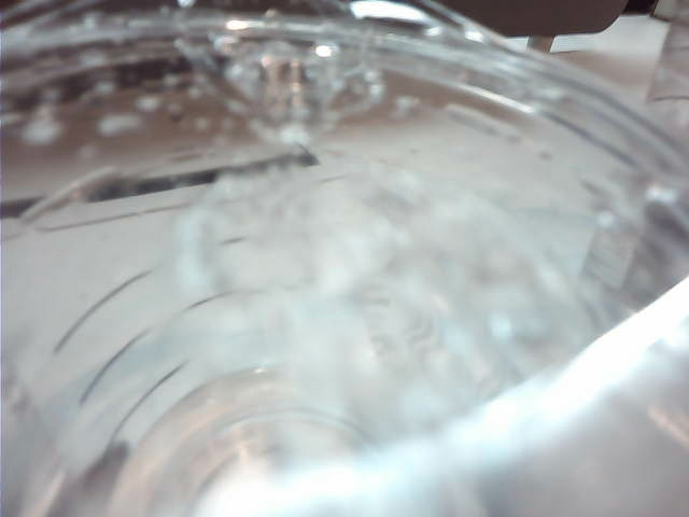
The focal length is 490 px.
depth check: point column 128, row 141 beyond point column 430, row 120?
no
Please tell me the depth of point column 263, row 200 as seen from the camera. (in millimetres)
251
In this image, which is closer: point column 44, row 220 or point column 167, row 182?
point column 44, row 220
